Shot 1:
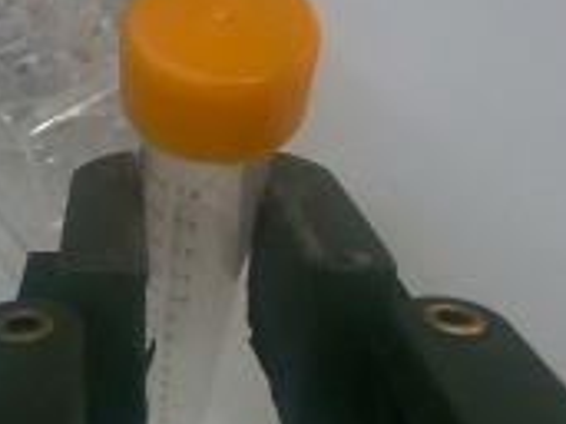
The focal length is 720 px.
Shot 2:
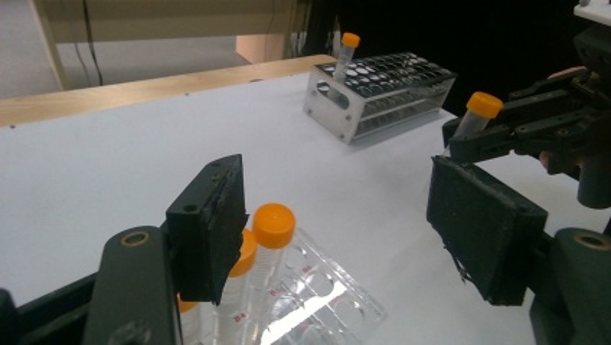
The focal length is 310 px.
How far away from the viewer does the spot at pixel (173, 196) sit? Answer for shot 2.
The spot at pixel (173, 196) sits about 310 mm away.
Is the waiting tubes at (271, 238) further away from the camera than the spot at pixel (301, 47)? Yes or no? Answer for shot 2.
No
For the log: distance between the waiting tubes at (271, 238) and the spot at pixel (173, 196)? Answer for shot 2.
I'd say 200 mm.
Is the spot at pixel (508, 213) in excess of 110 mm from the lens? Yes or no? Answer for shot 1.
Yes
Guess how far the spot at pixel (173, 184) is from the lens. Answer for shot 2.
It's about 321 mm away.
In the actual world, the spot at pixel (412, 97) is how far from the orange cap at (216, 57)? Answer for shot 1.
Close to 232 mm.
